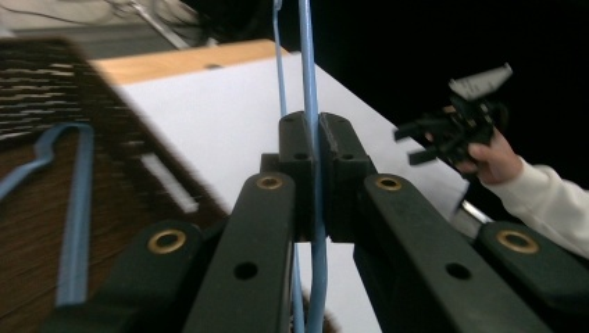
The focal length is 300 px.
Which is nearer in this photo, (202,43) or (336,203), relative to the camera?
(336,203)

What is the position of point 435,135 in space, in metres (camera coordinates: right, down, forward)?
(0.219, -0.047, 0.462)

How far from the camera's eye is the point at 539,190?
0.441 meters

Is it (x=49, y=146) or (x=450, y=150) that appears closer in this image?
(x=49, y=146)

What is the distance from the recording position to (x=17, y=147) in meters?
0.322

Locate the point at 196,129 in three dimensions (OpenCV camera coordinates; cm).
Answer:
(-14.3, -5.4, 44.6)

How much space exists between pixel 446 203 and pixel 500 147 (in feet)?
0.469

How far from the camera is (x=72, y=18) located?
158.7cm

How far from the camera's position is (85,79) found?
12.24 inches

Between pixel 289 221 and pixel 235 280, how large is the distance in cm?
1.9

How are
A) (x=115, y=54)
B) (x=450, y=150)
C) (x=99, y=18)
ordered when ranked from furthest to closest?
1. (x=99, y=18)
2. (x=115, y=54)
3. (x=450, y=150)

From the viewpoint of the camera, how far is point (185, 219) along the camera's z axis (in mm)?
275

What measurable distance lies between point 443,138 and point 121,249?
0.442 m

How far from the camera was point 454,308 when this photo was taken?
0.046 meters

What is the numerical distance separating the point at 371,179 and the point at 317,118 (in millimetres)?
42

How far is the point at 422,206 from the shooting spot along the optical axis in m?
0.069

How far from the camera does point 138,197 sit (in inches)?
13.10

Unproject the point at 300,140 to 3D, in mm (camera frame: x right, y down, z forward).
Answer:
(3, -8, 99)

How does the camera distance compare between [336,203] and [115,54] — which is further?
[115,54]

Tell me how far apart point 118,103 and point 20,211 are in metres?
0.139

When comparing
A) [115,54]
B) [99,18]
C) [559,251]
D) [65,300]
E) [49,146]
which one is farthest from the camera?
[99,18]

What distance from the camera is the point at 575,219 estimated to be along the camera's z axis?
43.5 cm

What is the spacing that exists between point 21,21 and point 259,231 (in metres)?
1.994
